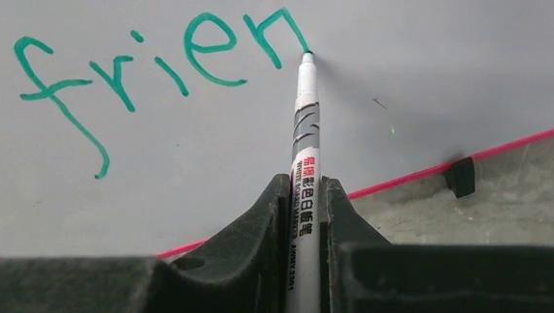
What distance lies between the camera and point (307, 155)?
0.145 metres

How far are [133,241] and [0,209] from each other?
2.71 inches

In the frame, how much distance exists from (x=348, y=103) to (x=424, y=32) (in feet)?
0.166

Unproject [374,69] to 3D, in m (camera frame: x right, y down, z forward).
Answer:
(0.047, -0.042, 0.196)

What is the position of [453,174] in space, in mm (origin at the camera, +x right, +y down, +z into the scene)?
(109, 11, 249)

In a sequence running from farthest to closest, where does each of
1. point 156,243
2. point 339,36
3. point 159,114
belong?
point 156,243 → point 159,114 → point 339,36

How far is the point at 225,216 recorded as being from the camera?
0.259m

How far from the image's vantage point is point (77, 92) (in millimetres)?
191

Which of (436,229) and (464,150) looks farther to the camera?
(436,229)

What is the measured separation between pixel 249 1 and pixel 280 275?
11.1cm

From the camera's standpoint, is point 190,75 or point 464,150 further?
point 464,150

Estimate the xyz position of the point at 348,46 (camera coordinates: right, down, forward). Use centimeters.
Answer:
(3.3, -5.0, 18.7)

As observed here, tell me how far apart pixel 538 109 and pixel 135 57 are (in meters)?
0.214

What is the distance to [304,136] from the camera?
15.1 cm

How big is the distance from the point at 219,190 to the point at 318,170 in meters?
0.112

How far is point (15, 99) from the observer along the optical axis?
19.1 centimetres

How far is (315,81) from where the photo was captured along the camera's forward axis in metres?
0.172

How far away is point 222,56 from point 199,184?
0.082m

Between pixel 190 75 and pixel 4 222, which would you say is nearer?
pixel 190 75

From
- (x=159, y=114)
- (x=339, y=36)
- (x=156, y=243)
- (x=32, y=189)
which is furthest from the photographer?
(x=156, y=243)

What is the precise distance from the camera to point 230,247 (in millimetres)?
90

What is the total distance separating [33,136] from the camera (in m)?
0.206

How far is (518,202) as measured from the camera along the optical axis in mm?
266
